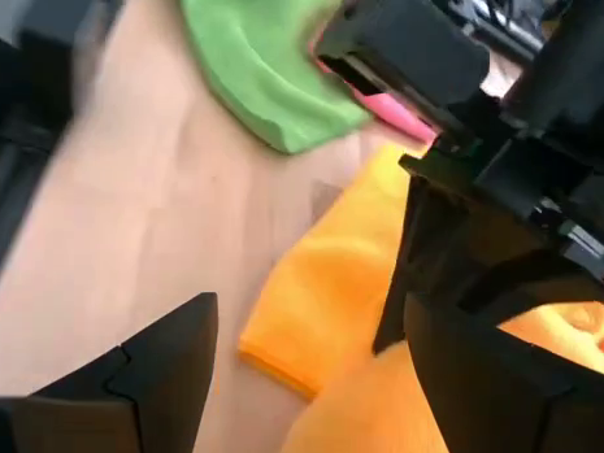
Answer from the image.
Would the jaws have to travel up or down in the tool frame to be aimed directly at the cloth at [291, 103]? up
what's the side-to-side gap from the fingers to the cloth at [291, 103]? left: 4 mm
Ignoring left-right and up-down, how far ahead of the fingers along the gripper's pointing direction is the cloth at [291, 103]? around 226 mm
